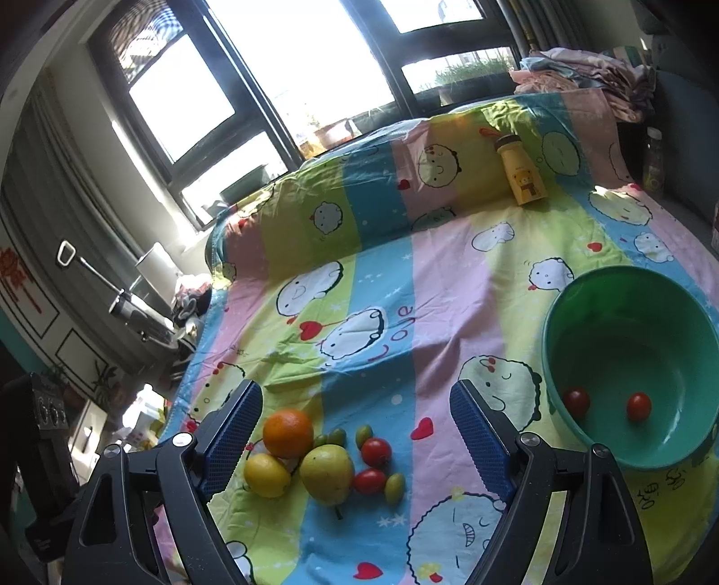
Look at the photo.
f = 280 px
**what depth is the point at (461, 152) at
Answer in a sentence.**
The range from the camera to the point at (461, 152) is 18.7 in.

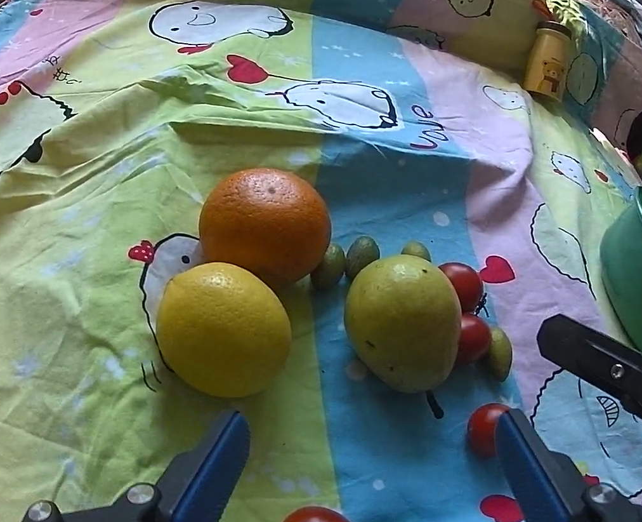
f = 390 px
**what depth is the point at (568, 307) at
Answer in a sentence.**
The range from the camera to the point at (568, 307) is 8.6 in.

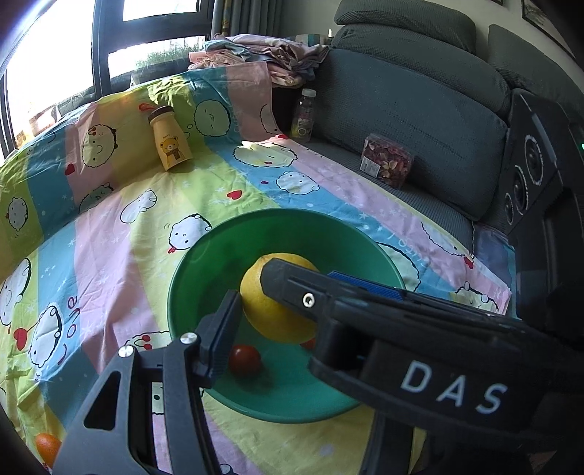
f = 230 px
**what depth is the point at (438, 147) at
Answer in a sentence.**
The range from the camera to the point at (438, 147) is 17.1 in.

